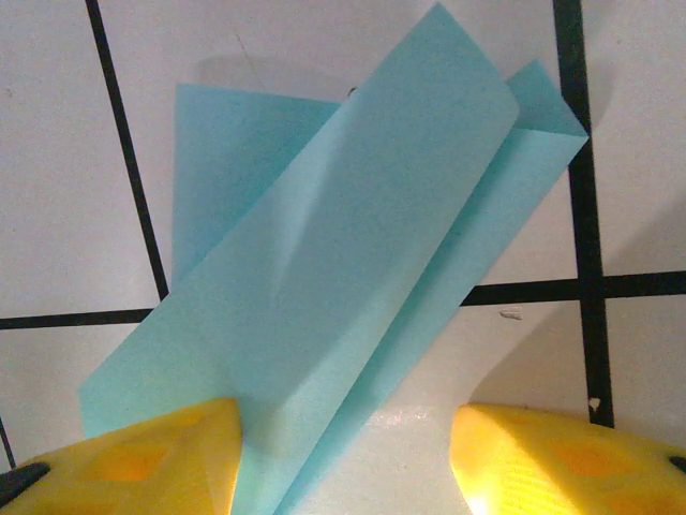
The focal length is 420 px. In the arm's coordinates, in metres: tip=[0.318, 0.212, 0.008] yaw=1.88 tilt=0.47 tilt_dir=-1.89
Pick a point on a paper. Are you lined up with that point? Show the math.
Paper: at (322, 268)
Where the gripper would land: (355, 414)
Offset right in the image ~ -0.005 m
Offset up in the image ~ 0.034 m
Image right, in the arm's axes = (cos(yaw), sin(yaw)) = (cos(1.88), sin(1.88)) = (-0.304, 0.953)
Image up, in the arm's axes = (-sin(yaw), cos(yaw)) = (-0.953, -0.304)
Move = offset right * image right + offset up * image up = -0.005 * (-0.304, 0.953) + 0.034 * (-0.953, -0.304) = (-0.031, -0.015) m
Target = tip + move = (0.318, 0.212) + (-0.031, -0.015) = (0.287, 0.197) m
Distance to move = sqrt((-0.031)**2 + (-0.015)**2) = 0.034 m
Lined up (within 0.02 m)? 0.034 >= 0.02, so no
